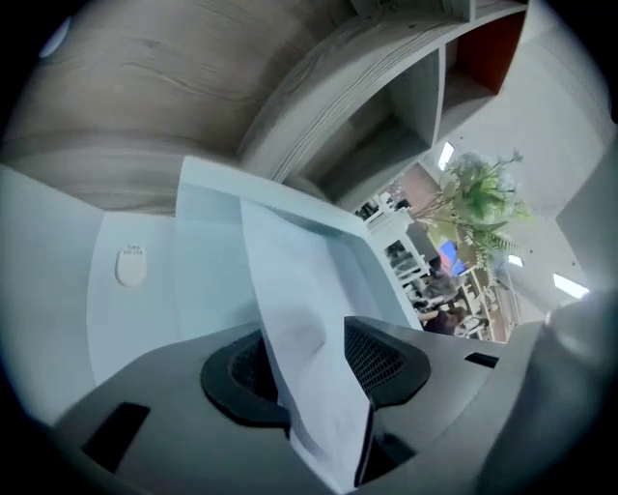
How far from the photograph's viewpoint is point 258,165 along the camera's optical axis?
0.170 metres

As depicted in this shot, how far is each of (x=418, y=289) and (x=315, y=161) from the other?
9.594 feet

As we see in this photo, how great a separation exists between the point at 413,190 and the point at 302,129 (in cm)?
487.1

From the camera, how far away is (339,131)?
25.7 centimetres

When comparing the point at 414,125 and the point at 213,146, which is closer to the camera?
the point at 213,146

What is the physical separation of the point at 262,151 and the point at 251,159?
2.4 cm

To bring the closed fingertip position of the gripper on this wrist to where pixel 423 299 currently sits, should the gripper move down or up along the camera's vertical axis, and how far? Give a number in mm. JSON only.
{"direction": "down", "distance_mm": 840}

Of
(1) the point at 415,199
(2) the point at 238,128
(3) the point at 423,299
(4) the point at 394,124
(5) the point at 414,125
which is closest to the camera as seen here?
(2) the point at 238,128

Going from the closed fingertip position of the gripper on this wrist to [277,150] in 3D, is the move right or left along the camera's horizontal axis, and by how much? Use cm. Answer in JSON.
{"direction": "left", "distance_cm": 4.8}

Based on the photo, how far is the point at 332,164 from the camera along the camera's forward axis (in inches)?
13.81

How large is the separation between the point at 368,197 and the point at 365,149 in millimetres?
129

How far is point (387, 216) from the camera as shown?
27.8 centimetres

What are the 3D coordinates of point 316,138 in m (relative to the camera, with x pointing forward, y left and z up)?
(0.121, -0.003, 0.103)

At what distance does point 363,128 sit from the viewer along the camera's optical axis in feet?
0.899

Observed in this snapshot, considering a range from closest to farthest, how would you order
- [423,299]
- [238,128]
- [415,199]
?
[238,128] < [423,299] < [415,199]

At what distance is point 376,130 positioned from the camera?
11.52 inches

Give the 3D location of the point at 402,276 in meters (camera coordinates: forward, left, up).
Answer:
(2.313, -1.577, -0.525)

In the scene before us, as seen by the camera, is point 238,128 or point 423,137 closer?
point 238,128

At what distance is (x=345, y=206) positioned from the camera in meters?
0.384

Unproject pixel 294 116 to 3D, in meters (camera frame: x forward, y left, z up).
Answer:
(0.128, 0.019, 0.142)

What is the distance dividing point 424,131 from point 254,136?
0.313 meters

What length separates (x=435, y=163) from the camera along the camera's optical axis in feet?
9.941

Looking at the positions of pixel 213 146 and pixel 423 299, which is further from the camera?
pixel 423 299

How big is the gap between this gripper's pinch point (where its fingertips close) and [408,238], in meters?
2.293

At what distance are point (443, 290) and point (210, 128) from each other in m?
3.277

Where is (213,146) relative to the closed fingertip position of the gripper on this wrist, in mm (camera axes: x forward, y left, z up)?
(53, 151, 198)

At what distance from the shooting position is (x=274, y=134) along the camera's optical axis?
147 millimetres
